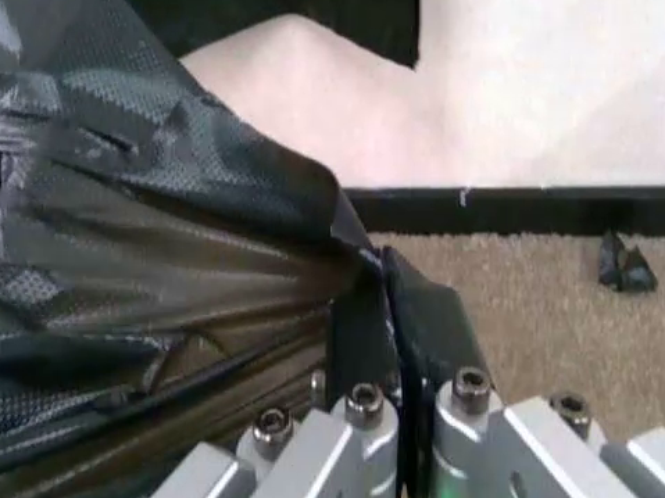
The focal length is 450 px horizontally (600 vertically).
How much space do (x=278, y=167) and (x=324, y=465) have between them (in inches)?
3.01

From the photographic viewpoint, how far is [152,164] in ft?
0.437

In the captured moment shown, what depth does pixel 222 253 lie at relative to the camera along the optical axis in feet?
0.443

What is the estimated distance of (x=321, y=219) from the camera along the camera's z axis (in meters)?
0.136

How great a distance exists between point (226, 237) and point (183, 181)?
0.017m

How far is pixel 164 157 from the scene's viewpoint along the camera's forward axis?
13.2cm

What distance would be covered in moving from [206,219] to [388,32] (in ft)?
0.753

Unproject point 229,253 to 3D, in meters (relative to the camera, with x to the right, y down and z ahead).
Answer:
(-0.031, 0.001, 0.135)

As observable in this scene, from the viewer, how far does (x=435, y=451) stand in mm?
91

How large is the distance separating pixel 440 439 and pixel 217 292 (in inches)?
2.87

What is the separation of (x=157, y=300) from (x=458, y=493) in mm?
90

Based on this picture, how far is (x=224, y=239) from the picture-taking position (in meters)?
0.136

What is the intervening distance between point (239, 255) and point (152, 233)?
2.6 cm

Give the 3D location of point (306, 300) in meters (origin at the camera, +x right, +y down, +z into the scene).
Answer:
(-0.008, 0.011, 0.133)

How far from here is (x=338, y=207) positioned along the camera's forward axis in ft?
0.451

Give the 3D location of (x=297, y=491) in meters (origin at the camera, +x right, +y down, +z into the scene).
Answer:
(-0.005, 0.028, 0.068)

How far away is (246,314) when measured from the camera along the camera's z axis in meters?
0.131

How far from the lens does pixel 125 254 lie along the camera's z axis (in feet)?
0.434
